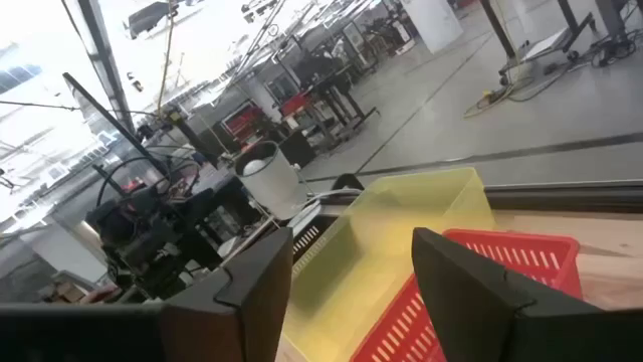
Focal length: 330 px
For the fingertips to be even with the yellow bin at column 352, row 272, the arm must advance 293 millimeters.
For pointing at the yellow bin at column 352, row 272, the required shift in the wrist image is down.
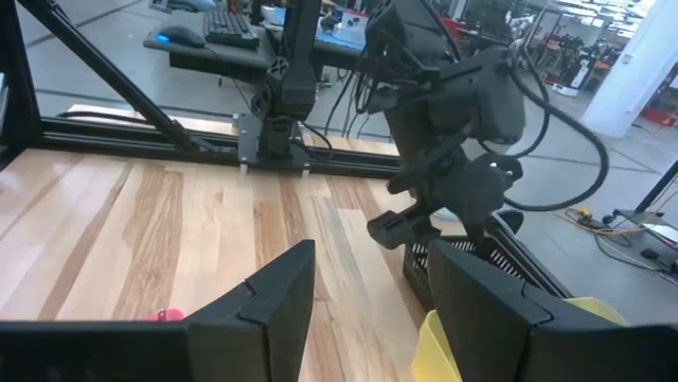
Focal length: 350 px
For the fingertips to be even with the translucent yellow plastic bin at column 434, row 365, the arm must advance 135 millimeters.
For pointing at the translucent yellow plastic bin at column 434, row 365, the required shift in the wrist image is down.
